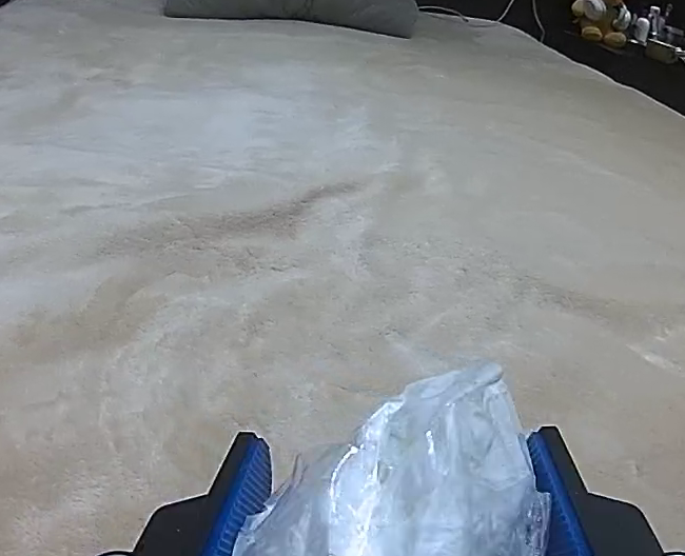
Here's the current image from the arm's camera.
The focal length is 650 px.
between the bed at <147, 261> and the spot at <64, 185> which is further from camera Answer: The spot at <64, 185>
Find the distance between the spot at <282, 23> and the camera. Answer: 1.378 metres
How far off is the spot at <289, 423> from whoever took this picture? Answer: 0.294 metres
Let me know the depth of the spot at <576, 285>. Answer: 0.446 metres
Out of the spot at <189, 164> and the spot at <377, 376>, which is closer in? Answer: The spot at <377, 376>
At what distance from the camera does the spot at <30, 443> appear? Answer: 0.241 metres
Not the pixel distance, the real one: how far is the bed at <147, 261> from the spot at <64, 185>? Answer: 0.140 metres
